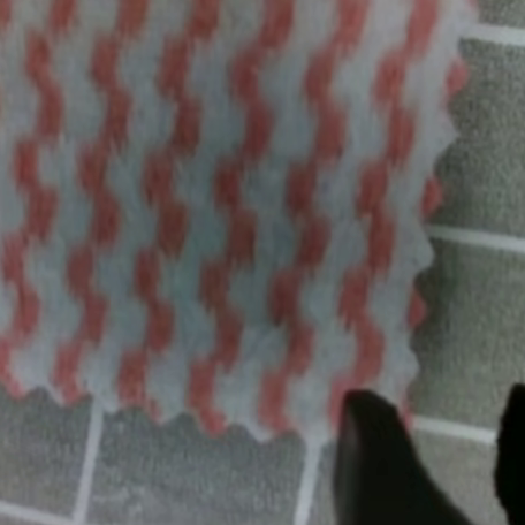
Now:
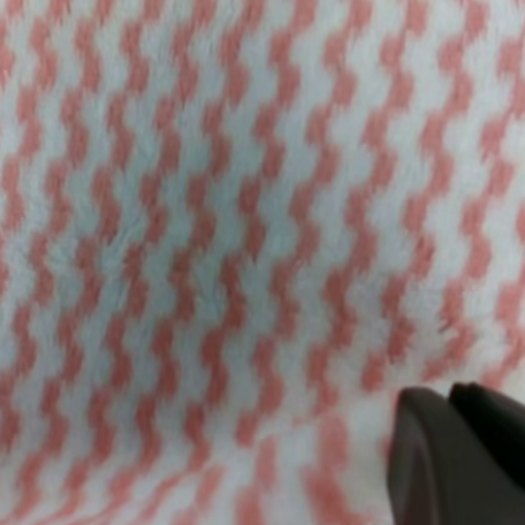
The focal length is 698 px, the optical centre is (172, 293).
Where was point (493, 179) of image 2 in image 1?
out of view
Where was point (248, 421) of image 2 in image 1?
[104, 49]
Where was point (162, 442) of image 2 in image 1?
out of view
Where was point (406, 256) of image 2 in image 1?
out of view
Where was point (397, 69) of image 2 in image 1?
out of view
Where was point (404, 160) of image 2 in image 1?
out of view
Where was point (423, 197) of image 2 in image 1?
out of view
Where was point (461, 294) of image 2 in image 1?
out of view
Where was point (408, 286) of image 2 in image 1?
out of view
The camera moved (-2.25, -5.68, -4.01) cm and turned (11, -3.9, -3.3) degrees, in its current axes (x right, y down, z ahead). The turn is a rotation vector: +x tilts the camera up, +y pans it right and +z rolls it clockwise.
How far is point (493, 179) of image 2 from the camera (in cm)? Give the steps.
In image 1: out of view, so can't triangulate
Estimated depth ≈ 18.1 cm
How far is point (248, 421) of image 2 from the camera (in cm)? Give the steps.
In image 1: (104, 49)
Lens distortion: small
Without the rotation = (104, 49) rotated by (-11, 3.9, 3.3) degrees = (164, 190)
Disparity in y = 190 - 421 = -231 px
Pixels from centre = 190 - 293 = -103 px
Depth = (focal length × move down - pixels from centre × move ahead) / disparity = (698 × (-5.68) - (-103) × (-4.01)) / (-231) = (-3964.64 - 413.03) / (-231) = -4377.67 / (-231) = 19.0 cm
